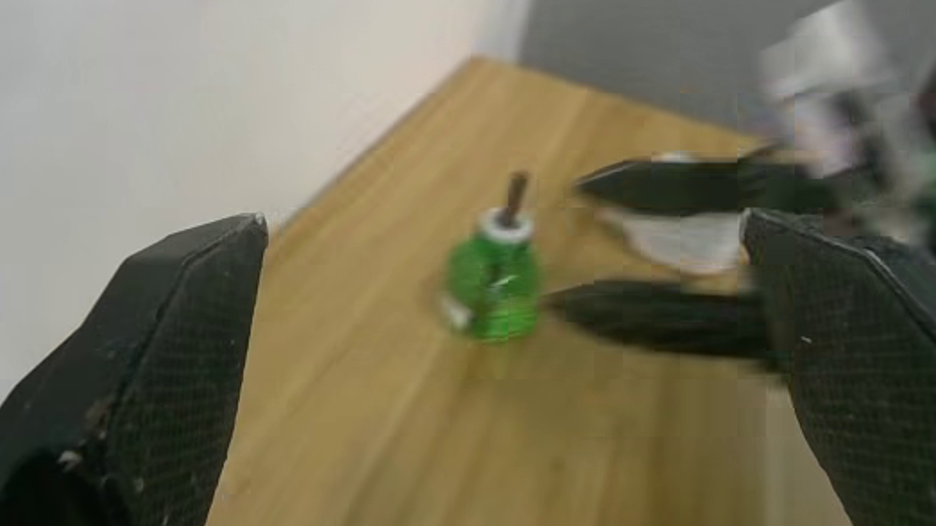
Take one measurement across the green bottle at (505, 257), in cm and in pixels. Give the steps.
Actual size ≈ 3.8 cm
Opposite edges: (450, 257), (536, 257)
Size in pixels = 536 - 450 = 86 px
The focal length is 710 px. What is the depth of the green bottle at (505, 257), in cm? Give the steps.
Depth = focal length * actual size / size in pixels = 710 * 3.8 / 86 = 31.4 cm
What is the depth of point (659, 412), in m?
0.286
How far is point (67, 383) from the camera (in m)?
0.063
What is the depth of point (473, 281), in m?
0.305
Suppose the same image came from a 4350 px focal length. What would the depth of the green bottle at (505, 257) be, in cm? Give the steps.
Depth = focal length * actual size / size in pixels = 4350 * 3.8 / 86 = 192.2 cm
